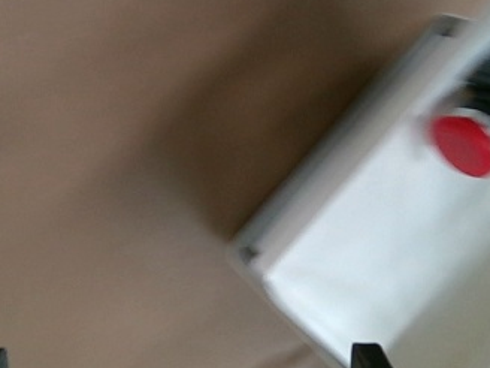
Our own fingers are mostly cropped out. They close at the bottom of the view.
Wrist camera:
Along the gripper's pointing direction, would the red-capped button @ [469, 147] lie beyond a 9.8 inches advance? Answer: no
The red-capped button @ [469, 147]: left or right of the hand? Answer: right
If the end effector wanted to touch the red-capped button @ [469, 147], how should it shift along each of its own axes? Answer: right 5.3 inches / up 1.9 inches / forward 5.2 inches
